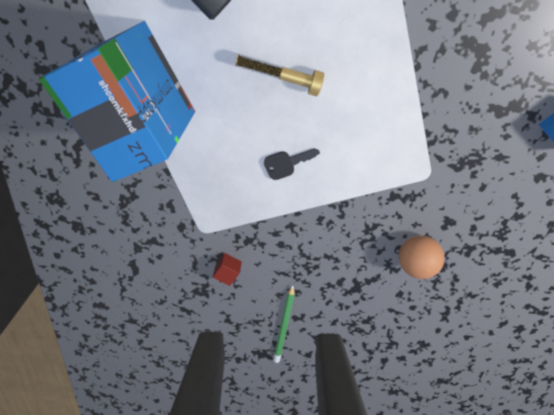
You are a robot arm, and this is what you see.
what depth is the key located at (286,162) at
Use centimetres.
Answer: Somewhere near 39.3 cm.
Is the gap between the camera and the bolt located at (286,74) smaller than 16 cm?
Answer: no
Compared to the box located at (123,101), how much farther from the lens is the ball located at (421,257) (centimetres)?
Answer: Roughly 12.1 cm.
How far do you reckon the ball located at (421,257) is from the pencil located at (284,324) (centimetres)?
Answer: Just about 17.0 cm.
